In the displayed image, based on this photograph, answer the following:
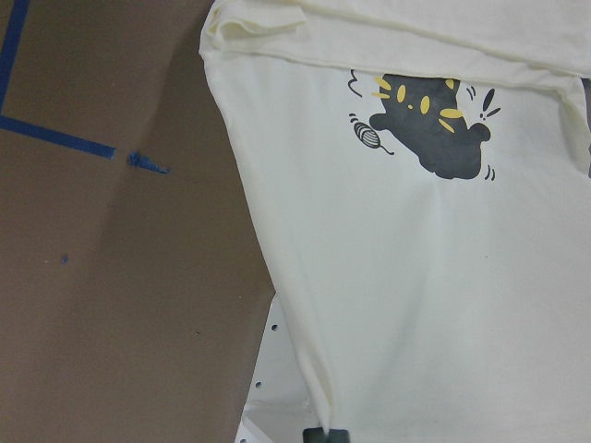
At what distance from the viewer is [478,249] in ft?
1.19

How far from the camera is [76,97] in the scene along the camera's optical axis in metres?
0.35

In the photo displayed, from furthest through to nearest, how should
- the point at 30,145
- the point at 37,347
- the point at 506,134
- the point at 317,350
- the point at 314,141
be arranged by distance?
the point at 506,134 → the point at 37,347 → the point at 30,145 → the point at 314,141 → the point at 317,350

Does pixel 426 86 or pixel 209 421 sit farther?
pixel 209 421

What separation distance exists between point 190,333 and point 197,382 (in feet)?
0.16

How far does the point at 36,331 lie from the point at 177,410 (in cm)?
14.6

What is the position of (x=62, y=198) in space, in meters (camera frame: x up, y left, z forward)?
(0.021, 0.192, 0.353)

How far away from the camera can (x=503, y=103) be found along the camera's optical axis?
1.371 ft

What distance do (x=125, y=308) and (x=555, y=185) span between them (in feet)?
1.40

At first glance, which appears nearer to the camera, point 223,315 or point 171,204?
point 171,204

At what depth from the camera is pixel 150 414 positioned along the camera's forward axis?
15.84 inches

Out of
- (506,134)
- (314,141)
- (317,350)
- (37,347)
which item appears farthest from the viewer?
(506,134)

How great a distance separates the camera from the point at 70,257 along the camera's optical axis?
14.29 inches

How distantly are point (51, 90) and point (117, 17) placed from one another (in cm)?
8.0

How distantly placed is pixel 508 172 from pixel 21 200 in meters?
0.43

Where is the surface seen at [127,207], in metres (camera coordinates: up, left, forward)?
(0.015, 0.146, 0.372)

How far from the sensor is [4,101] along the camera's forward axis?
0.33m

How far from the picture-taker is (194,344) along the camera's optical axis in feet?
1.34

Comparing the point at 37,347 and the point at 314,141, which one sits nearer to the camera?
the point at 314,141

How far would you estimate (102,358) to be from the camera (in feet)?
1.26

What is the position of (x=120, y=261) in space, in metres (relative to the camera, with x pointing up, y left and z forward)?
(-0.033, 0.154, 0.377)

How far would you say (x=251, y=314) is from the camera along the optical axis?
1.389ft

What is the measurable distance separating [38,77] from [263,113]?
186mm
